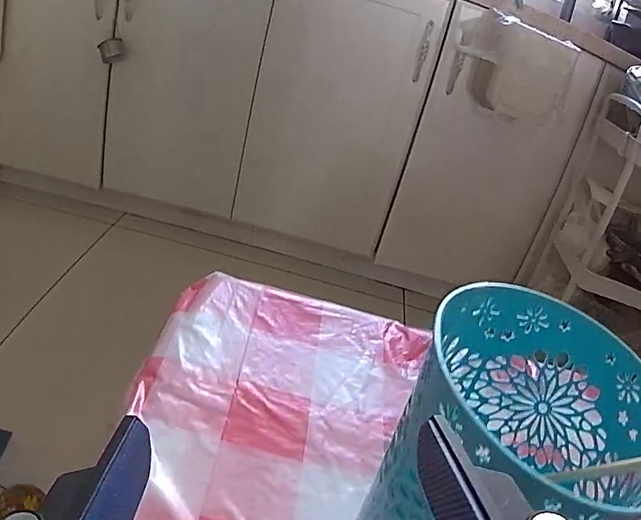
- What's the depth of the surface at (640, 54) in this frame? Round it.
- 47 inches
- How far away from the viewer does the surface at (632, 161) sit? Round it.
- 32 inches
- Where along the depth axis is the surface at (460, 262), counting from the camera? Round it.
- 48 inches
